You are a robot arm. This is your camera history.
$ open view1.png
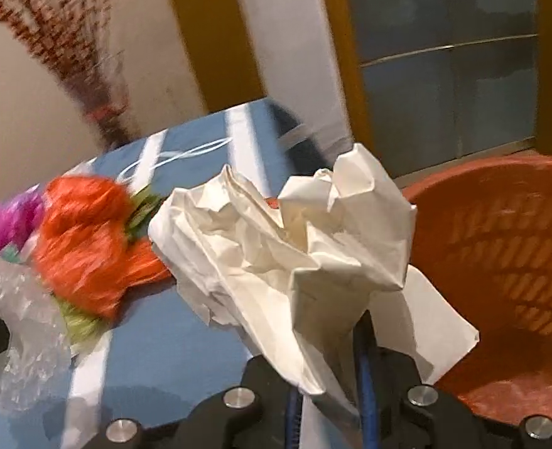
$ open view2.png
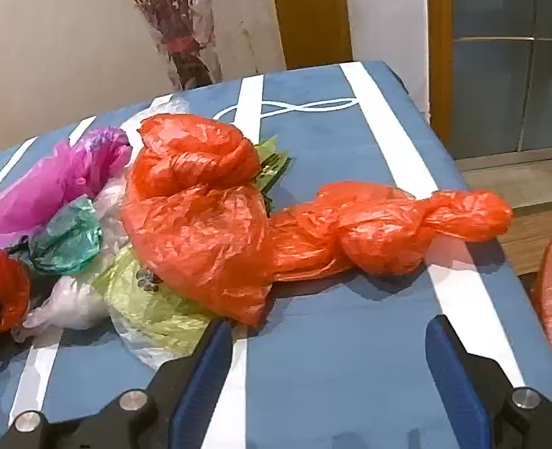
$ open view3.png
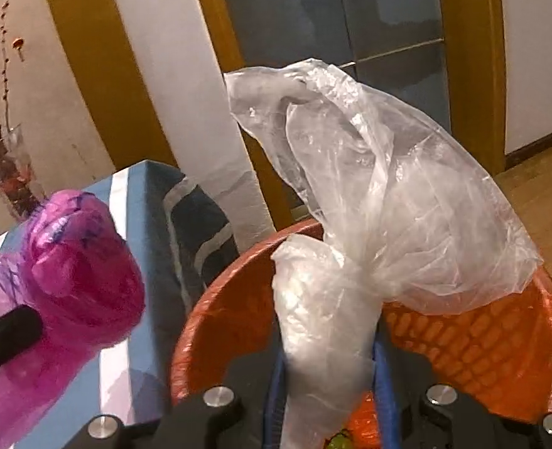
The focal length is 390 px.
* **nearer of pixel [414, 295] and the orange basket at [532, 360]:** pixel [414, 295]
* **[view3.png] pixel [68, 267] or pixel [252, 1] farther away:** pixel [252, 1]
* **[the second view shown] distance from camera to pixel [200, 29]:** 55.9 cm
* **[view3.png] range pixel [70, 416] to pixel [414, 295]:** 27.1 cm
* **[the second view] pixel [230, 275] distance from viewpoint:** 19.5 cm
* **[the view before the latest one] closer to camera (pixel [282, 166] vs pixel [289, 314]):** pixel [289, 314]
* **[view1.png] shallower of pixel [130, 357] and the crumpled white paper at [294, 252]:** the crumpled white paper at [294, 252]
